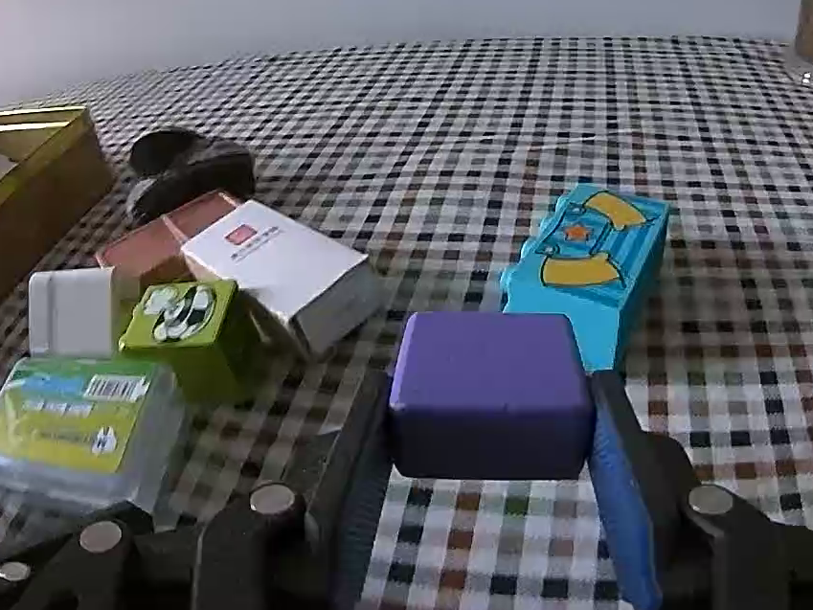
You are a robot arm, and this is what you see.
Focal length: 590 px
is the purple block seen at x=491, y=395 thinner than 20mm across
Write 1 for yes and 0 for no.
0
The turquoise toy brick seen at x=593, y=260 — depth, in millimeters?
184mm or so.
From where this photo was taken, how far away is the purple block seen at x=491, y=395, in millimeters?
Depth: 107mm.
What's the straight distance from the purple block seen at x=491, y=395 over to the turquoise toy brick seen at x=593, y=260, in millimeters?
About 87mm.
